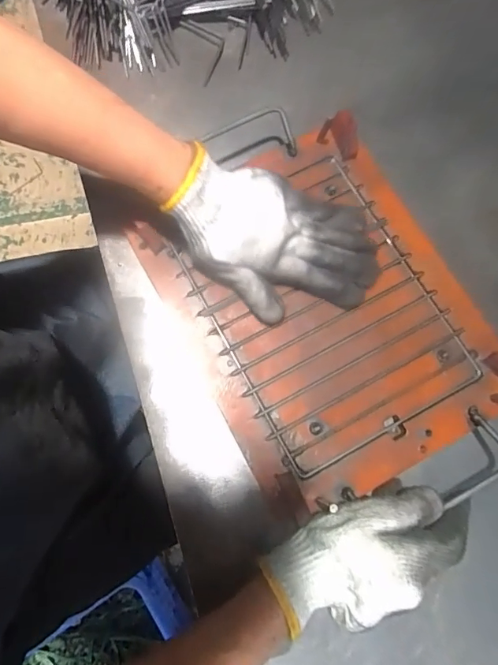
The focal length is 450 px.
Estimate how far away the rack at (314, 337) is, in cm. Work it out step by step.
Opposite edges: (289, 176), (436, 407)
Real size ~ 24.4 cm
Size in pixels = sqrt((436 - 289)**2 + (407 - 176)**2) = 274 px
Depth = focal length * real size / size in pixels = 450 * 24.4 / 274 = 40.1 cm
